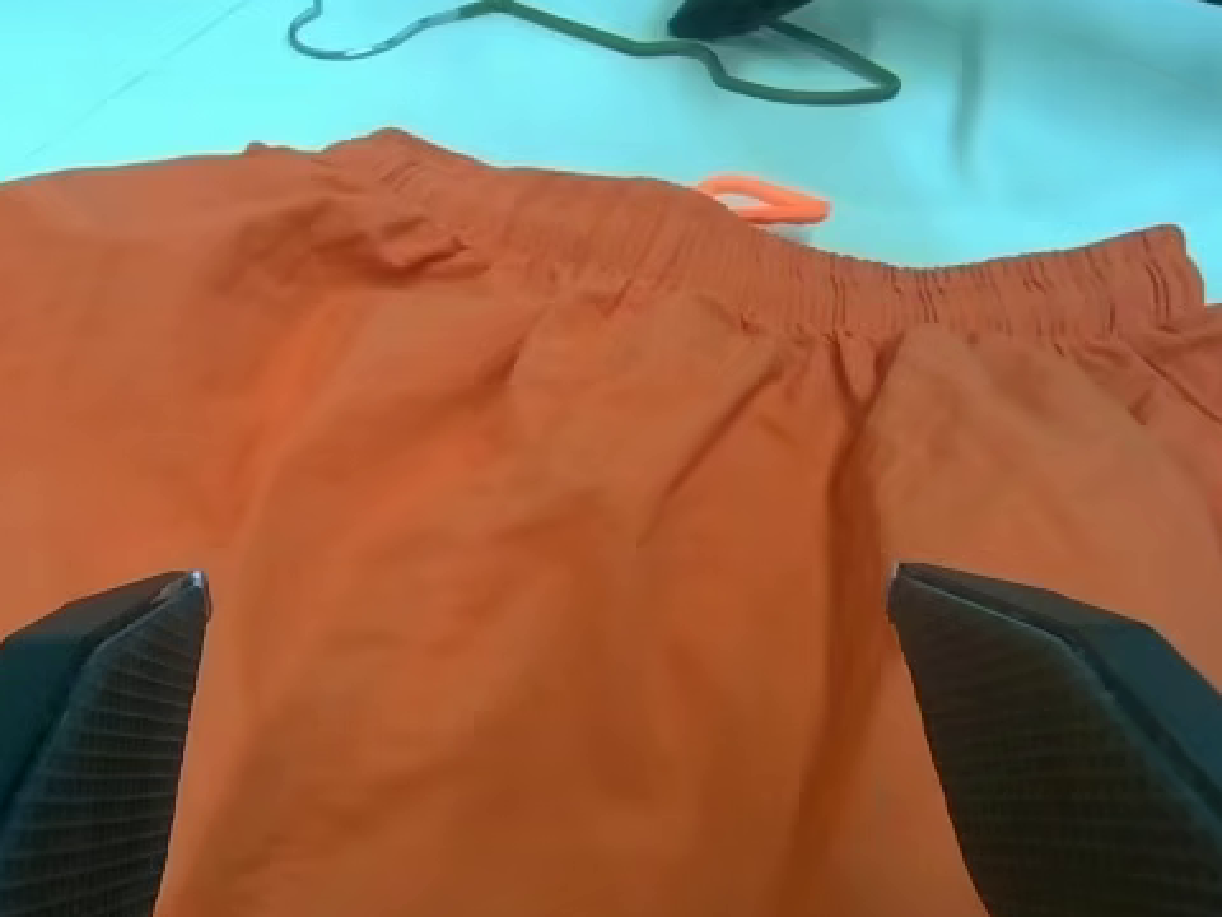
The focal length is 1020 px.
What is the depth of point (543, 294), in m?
0.24
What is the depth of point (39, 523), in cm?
20.4
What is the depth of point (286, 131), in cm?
35.1
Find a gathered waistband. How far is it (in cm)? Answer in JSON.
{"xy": [622, 233], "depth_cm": 24.1}
